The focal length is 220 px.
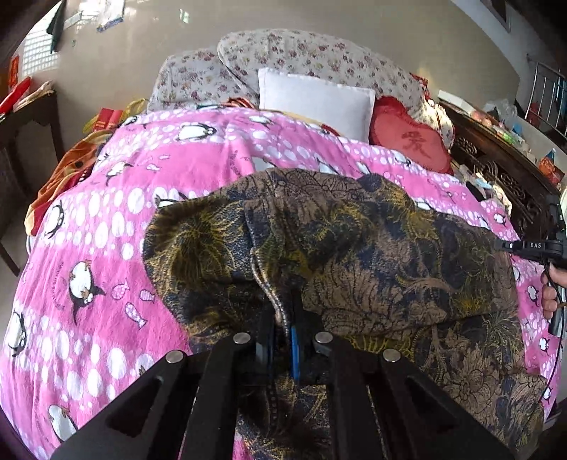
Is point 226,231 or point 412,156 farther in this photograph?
point 412,156

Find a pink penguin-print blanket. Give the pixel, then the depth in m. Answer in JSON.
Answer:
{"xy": [106, 219], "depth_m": 0.152}

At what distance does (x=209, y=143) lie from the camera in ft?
0.68

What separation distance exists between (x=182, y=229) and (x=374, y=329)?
156 millimetres

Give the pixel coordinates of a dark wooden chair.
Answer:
[37, 112]

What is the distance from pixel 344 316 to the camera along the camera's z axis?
139 millimetres

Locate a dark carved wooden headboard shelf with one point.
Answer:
[503, 170]

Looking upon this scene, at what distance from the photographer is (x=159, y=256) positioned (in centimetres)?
12.6

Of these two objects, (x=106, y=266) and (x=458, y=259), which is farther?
(x=458, y=259)

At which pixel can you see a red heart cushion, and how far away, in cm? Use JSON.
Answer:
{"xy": [411, 138], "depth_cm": 63.4}

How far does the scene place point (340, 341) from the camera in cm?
7.7

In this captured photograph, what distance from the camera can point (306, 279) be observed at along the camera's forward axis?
5.67 inches

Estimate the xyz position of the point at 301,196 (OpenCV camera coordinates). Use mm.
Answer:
(15, -33, 173)

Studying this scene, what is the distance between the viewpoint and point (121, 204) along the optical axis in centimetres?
15.7

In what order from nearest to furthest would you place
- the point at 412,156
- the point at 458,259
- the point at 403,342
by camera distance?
the point at 403,342 → the point at 458,259 → the point at 412,156

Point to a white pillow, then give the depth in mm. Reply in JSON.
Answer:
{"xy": [315, 99], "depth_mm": 561}

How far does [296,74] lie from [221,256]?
726mm

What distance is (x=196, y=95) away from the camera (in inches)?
22.50

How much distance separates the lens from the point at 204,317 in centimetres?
11.7

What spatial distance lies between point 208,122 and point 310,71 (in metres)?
0.58

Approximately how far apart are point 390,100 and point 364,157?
0.56 metres

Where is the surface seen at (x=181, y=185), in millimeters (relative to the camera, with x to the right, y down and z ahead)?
(-87, -45, 170)
